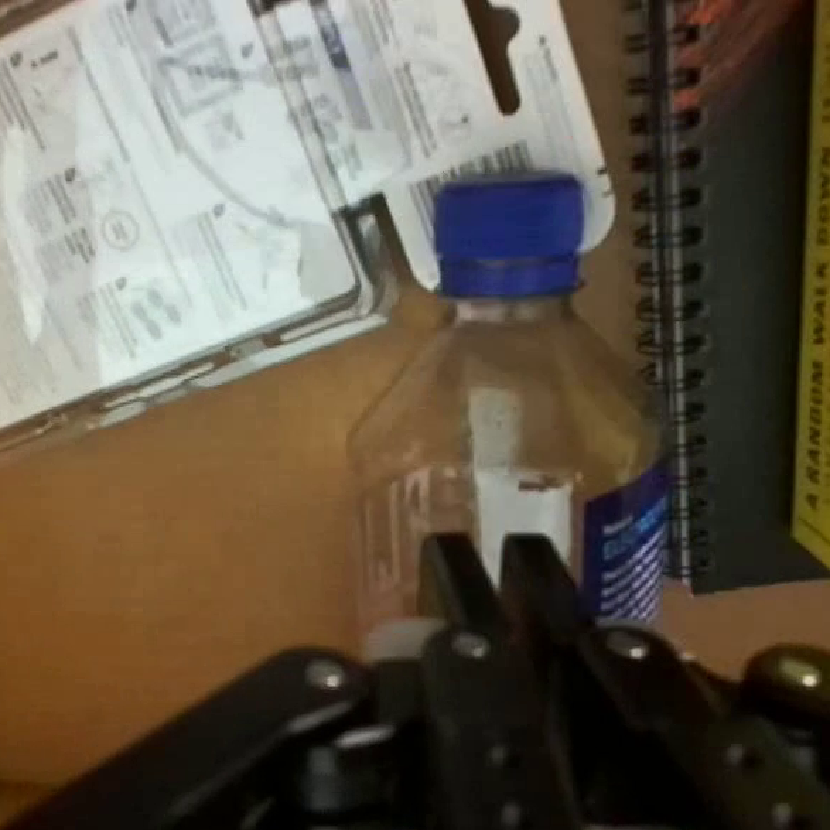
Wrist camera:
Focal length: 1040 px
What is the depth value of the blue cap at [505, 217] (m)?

0.204 m.

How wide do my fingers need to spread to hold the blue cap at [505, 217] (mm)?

I'd estimate 29 mm.

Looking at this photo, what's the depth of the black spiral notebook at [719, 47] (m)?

The camera is 0.221 m from the black spiral notebook at [719, 47].

